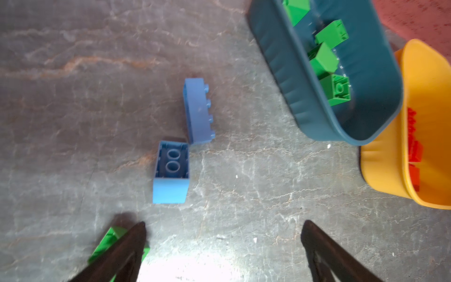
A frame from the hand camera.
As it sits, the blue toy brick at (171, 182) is 3.9 centimetres tall.
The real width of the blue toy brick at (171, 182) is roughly 3.1 centimetres.
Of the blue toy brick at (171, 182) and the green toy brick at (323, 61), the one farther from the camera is the green toy brick.
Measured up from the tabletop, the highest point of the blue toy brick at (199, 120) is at 3.2 centimetres.
